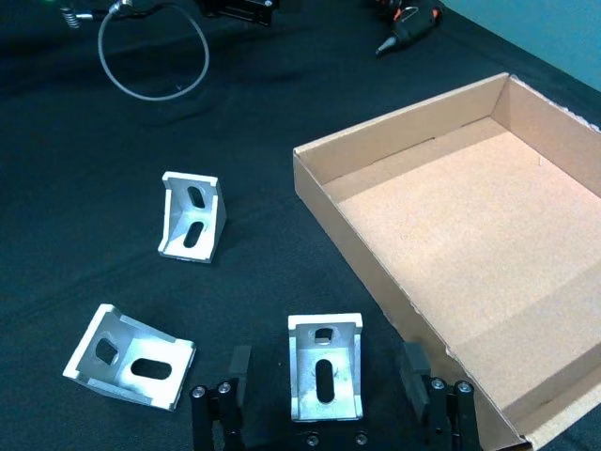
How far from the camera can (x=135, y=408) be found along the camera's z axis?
0.613 feet

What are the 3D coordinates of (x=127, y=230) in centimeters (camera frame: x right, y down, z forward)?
(-12.0, 0.3, 25.6)

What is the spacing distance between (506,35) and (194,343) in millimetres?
478

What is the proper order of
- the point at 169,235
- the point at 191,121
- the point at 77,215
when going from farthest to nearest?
the point at 191,121 → the point at 77,215 → the point at 169,235

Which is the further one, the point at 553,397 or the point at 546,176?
the point at 546,176

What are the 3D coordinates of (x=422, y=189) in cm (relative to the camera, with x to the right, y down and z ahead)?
(9.2, -2.8, 27.7)

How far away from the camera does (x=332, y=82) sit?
366mm

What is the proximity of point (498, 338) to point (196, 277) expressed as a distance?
18.1 cm

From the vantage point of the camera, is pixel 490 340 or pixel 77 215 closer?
pixel 490 340

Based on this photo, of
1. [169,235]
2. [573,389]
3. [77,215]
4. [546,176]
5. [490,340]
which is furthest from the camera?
[546,176]

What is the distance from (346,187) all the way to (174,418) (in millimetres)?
184

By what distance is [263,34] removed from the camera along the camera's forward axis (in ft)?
1.39

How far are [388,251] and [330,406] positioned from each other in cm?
10.5

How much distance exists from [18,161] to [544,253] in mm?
400

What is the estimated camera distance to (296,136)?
0.32 metres

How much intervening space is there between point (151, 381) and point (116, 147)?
0.665 feet

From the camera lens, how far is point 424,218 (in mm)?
259

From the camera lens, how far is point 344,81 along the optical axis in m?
0.37

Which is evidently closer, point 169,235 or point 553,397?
point 553,397

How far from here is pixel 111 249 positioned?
0.808 feet

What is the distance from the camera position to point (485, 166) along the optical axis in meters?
0.29

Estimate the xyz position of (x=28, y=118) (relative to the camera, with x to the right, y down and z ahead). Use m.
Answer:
(-0.244, -0.097, 0.330)

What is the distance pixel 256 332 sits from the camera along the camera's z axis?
8.30 inches
